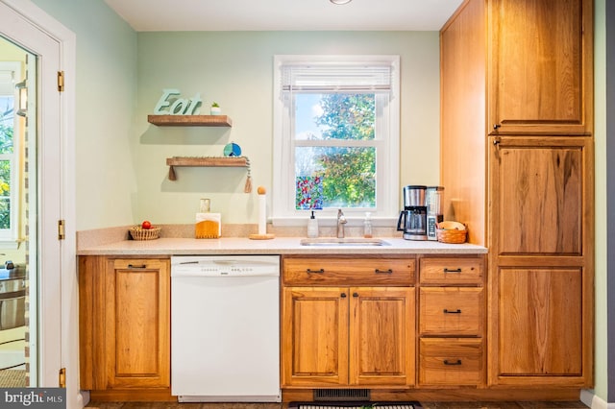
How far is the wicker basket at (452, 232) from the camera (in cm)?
245.9
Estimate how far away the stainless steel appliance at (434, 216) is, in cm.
265.6
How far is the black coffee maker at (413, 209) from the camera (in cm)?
268.4
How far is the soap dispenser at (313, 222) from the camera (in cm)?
280.5
